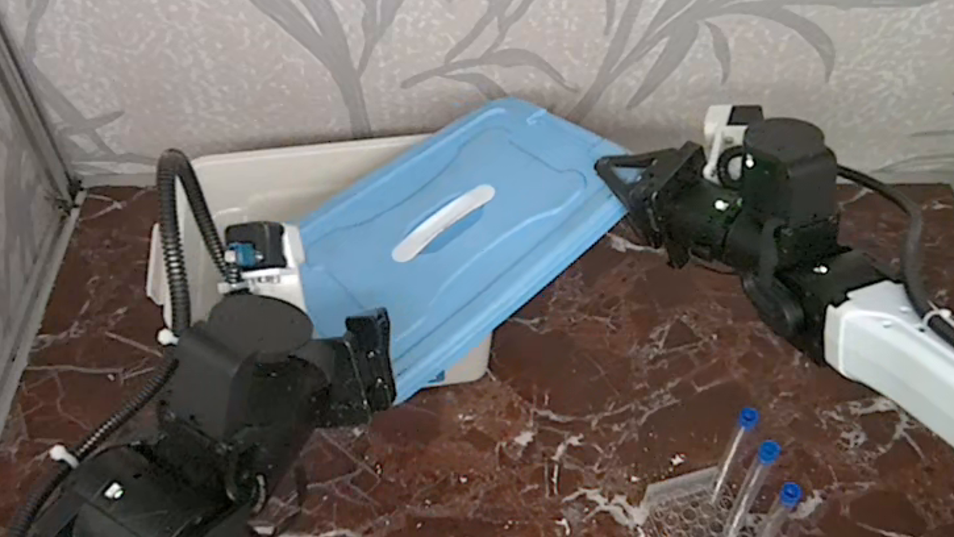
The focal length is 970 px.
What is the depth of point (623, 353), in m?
1.076
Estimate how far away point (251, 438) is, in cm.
53.2
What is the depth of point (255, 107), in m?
1.188
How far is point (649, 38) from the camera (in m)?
1.128
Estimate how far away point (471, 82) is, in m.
1.167
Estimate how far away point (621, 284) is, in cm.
113.4
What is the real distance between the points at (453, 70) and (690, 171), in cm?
45.0
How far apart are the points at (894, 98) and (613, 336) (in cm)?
47.5
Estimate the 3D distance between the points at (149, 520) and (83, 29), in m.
0.787
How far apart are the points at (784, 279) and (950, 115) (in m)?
0.673
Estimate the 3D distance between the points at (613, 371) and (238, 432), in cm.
60.2
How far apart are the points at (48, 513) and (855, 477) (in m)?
0.778
